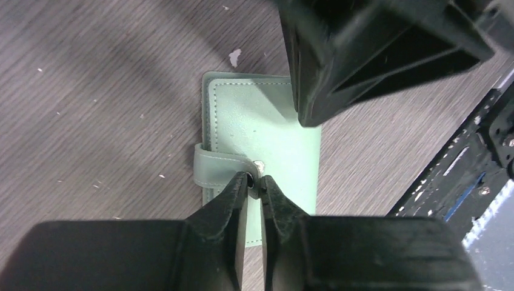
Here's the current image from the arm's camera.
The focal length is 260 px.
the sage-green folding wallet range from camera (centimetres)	15
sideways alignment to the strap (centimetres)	2 to the left
